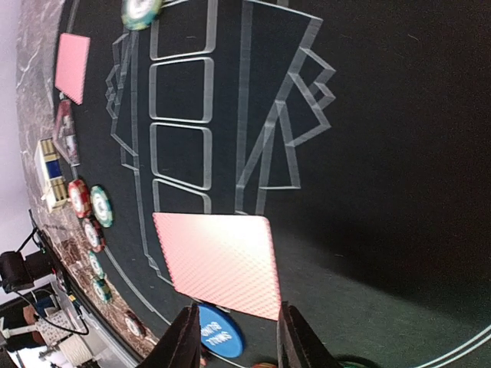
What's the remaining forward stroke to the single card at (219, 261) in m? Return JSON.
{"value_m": 0.051}

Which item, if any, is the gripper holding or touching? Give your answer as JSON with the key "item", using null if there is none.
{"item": "pink card"}

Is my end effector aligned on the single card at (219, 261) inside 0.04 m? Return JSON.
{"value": true}

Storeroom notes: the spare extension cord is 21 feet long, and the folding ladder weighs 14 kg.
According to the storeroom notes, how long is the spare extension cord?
21 feet

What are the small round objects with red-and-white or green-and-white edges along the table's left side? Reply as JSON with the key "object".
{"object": "poker chips"}

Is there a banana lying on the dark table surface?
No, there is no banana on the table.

